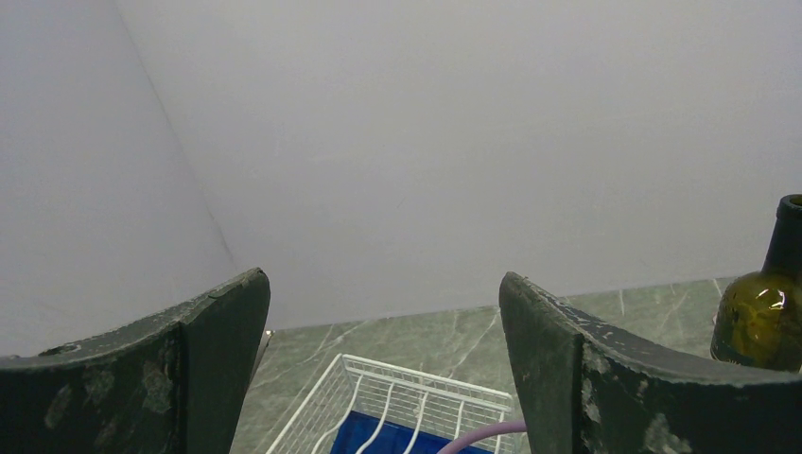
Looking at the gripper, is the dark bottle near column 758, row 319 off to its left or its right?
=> right
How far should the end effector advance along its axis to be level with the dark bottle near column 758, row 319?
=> ~87 mm
